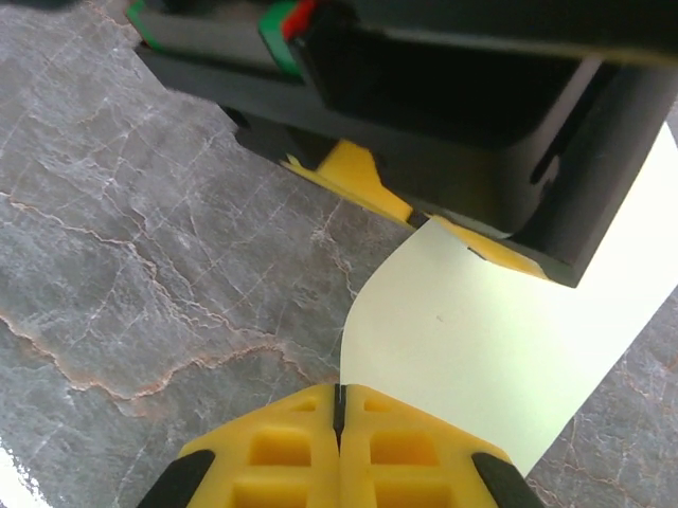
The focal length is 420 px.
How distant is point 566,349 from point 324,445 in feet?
0.395

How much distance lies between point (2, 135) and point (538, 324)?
0.187 m

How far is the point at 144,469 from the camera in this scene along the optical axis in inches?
4.54

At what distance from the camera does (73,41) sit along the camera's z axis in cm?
14.3

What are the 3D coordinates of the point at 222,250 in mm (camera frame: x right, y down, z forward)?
(-40, 0, 138)

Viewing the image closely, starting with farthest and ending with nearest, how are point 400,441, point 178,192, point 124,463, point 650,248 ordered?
point 650,248
point 178,192
point 124,463
point 400,441

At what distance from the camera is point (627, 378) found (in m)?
0.169

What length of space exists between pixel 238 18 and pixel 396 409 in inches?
2.70

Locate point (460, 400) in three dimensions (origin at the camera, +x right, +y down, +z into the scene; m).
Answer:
(0.037, 0.048, 0.131)

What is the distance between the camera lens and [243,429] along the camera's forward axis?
0.231 feet

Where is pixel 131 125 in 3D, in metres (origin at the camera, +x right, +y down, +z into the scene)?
(-0.072, -0.043, 0.141)

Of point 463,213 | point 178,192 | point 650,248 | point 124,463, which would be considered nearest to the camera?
point 463,213

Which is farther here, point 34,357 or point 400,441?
point 34,357

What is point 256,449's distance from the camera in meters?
0.069

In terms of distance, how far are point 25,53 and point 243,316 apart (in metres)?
0.114

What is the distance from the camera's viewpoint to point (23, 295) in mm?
118

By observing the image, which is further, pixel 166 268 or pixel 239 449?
pixel 166 268

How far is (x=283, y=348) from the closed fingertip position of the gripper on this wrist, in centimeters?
4.6

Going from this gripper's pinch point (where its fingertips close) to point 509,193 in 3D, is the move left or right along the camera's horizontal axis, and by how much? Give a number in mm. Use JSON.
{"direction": "right", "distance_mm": 17}

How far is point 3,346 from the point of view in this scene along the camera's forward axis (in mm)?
114

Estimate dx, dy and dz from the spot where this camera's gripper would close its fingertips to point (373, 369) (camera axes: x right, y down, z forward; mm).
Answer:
(9, 1, 33)

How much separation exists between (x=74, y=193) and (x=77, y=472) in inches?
3.21

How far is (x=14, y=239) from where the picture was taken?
122 millimetres

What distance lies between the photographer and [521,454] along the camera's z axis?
146mm

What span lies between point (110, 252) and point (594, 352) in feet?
0.583

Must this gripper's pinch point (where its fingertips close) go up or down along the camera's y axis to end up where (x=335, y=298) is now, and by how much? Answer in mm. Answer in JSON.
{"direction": "up", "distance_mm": 18}
